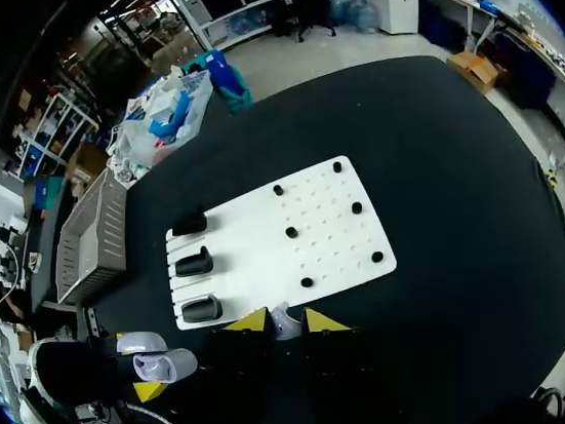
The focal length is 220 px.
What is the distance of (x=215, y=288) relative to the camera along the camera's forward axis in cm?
26.0

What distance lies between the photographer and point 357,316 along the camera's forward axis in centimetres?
20.6

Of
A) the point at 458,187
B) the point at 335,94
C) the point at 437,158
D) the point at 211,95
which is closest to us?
the point at 458,187

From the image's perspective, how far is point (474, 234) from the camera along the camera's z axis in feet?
0.625

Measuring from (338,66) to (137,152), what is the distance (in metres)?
1.685

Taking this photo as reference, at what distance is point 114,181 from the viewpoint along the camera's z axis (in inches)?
15.46

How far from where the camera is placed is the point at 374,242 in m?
0.223

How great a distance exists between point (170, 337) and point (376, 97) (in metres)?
0.516

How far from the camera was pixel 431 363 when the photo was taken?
0.508 ft

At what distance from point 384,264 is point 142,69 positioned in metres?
5.519

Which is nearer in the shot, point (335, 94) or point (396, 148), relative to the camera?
point (396, 148)

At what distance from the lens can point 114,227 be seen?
1.149 feet

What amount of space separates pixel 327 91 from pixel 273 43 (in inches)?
99.51

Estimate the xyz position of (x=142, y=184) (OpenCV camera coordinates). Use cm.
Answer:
(-31.9, -6.9, 41.6)

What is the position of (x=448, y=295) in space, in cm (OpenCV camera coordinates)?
(19.0, 9.1, 17.9)

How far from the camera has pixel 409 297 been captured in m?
0.195

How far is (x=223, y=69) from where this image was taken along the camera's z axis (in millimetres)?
1002

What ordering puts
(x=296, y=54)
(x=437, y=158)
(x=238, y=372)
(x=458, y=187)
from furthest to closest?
(x=296, y=54)
(x=437, y=158)
(x=458, y=187)
(x=238, y=372)

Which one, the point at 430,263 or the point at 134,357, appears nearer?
the point at 134,357

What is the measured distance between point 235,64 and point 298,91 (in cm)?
234.6

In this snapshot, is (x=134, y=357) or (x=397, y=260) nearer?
(x=134, y=357)

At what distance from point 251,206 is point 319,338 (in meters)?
0.223

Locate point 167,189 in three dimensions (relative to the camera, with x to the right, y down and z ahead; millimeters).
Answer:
(-220, -46, 372)
